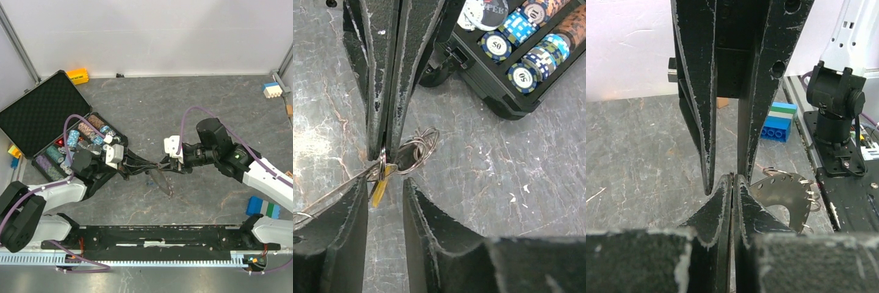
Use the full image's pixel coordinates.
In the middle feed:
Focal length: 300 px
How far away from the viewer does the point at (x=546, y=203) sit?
0.419 m
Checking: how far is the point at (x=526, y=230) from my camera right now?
0.399 m
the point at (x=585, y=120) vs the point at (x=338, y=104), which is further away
the point at (x=585, y=120)
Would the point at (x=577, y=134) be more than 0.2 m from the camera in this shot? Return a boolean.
true
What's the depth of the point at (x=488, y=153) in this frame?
0.409 m
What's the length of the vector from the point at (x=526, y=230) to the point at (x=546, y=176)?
0.080 m
